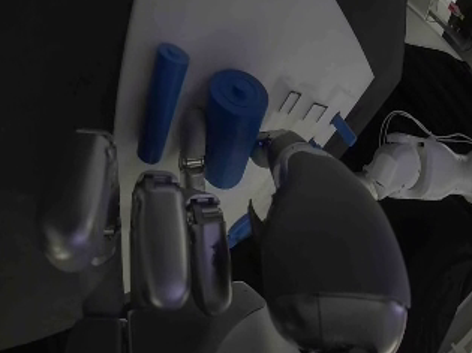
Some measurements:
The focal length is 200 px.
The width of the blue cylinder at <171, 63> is 1.2 cm.
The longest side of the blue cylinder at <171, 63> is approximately 4.6 cm.
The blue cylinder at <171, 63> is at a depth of 7.0 cm.
